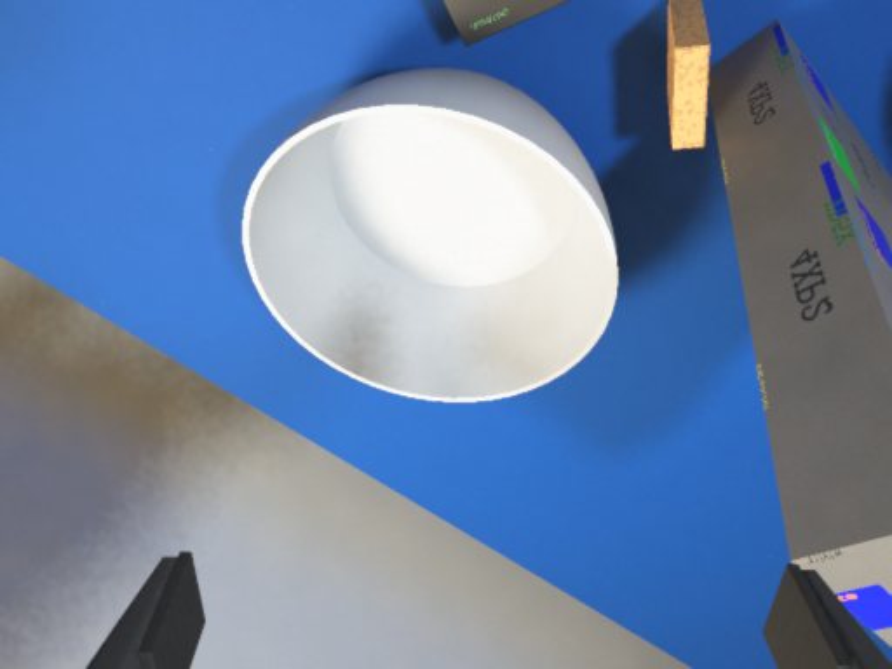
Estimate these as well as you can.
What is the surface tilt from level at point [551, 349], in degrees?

82 deg

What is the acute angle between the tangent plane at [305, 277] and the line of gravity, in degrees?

13 deg

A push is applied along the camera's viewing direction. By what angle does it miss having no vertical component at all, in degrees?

44 deg

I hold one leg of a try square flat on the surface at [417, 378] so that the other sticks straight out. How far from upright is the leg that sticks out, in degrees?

85 deg

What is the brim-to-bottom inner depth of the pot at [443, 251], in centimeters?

7.6 centimeters

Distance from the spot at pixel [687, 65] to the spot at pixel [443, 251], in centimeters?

19.2 centimeters

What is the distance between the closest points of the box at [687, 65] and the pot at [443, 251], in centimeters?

3.6 centimeters

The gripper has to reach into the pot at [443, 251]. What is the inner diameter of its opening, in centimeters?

17.8 centimeters

